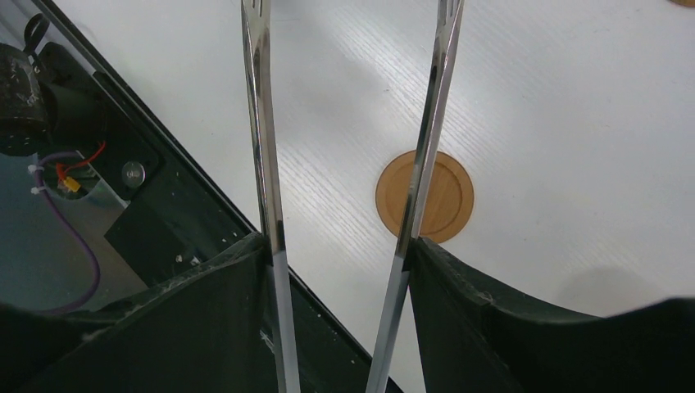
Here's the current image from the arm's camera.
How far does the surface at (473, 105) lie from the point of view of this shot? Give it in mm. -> 321 millimetres
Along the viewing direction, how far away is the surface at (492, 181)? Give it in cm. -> 32.2 centimetres
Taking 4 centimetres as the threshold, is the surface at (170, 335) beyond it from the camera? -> yes
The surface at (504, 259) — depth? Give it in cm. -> 32.4 centimetres
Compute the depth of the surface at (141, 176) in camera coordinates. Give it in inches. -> 15.3 inches
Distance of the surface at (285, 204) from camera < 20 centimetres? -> no
